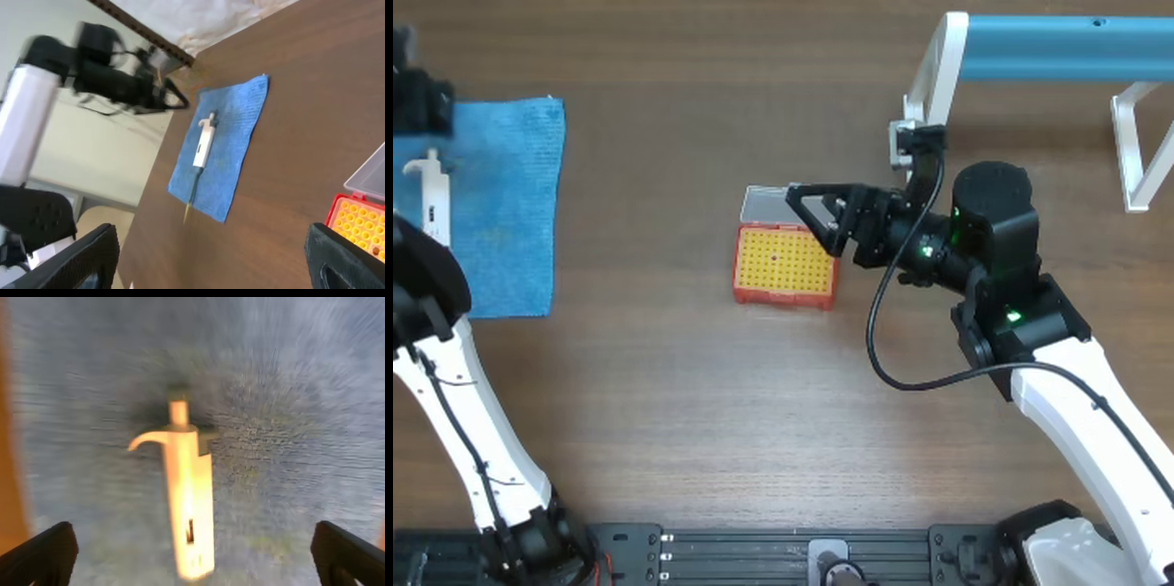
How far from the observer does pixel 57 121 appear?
1.542 metres

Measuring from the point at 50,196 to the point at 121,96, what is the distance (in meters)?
0.212

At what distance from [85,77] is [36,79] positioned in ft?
0.255

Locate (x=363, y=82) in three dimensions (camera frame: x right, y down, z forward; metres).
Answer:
(0.231, -0.083, 0.339)

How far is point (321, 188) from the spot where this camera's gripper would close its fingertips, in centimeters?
29.1

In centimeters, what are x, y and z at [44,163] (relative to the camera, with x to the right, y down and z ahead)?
(-83.0, 10.7, 153.5)

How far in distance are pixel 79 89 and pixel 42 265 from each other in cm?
45.6

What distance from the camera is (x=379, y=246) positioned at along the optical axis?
208 millimetres

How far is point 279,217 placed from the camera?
0.379 m

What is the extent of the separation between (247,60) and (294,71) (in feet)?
0.599

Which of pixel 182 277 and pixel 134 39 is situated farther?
pixel 134 39

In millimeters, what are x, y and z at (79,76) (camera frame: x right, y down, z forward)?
(-194, -119, 470)

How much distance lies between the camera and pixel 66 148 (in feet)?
5.149

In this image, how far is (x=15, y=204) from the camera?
14.01 inches

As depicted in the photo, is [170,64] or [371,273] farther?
[170,64]

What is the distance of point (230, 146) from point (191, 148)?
0.584 ft

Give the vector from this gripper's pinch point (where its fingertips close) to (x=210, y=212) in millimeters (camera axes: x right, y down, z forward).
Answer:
(30, 108, 436)

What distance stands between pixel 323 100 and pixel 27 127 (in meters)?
0.443

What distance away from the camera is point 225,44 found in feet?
2.543

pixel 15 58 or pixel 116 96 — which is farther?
pixel 15 58

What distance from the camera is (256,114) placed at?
517 mm

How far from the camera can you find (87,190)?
1.649m

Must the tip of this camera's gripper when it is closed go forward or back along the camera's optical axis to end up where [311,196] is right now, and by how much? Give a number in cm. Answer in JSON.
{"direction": "forward", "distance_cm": 24.7}

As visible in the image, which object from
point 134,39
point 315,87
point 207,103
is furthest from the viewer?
point 134,39

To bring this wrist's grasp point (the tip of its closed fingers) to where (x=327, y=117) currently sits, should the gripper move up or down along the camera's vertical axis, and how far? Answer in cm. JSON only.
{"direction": "up", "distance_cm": 7.0}

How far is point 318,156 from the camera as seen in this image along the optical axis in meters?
0.359

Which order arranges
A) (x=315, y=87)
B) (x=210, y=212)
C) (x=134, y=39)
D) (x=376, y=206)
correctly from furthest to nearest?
(x=134, y=39)
(x=210, y=212)
(x=315, y=87)
(x=376, y=206)
